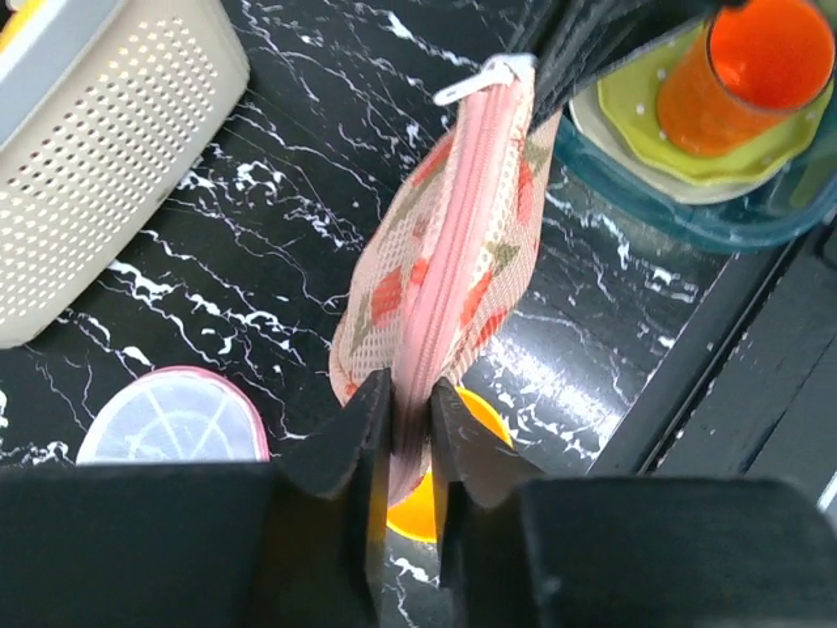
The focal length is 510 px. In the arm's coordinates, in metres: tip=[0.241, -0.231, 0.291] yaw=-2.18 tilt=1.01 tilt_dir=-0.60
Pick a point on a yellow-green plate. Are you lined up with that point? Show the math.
Yellow-green plate: pixel (629, 90)
Where the gripper would land if it went straight down: (413, 384)
Offset right in the picture: about 0.174 m
Offset up in the picture: about 0.251 m
Picture right, in the arm's axes = (cos(yaw), sin(yaw)) = (cos(-2.18), sin(-2.18)) = (-0.572, -0.820)
Picture up, in the arm's axes = (-sin(yaw), cos(yaw)) = (0.820, -0.572)
Move = offset right * picture right + offset up * picture up = 0.174 * (-0.572, -0.820) + 0.251 * (0.820, -0.572) = (0.106, -0.286) m
New position = tip + move = (0.241, -0.231) + (0.106, -0.286) = (0.347, -0.517) m
Distance to move = sqrt(0.106^2 + (-0.286)^2) = 0.305 m
Lined up (within 0.02 m)? 0.305 >= 0.02, so no
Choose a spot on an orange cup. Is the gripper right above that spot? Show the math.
Orange cup: pixel (760, 64)
Where the gripper would land if it went straight down: (413, 384)
Offset right in the picture: about 0.243 m
Offset up in the picture: about 0.234 m
Picture right, in the arm's axes = (cos(yaw), sin(yaw)) = (cos(-2.18), sin(-2.18)) = (-0.572, -0.820)
Picture up, in the arm's axes = (-sin(yaw), cos(yaw)) = (0.820, -0.572)
Move = offset right * picture right + offset up * picture up = 0.243 * (-0.572, -0.820) + 0.234 * (0.820, -0.572) = (0.053, -0.333) m
New position = tip + move = (0.241, -0.231) + (0.053, -0.333) = (0.294, -0.564) m
Distance to move = sqrt(0.053^2 + (-0.333)^2) = 0.337 m
Lined up (within 0.02 m)? 0.337 >= 0.02, so no
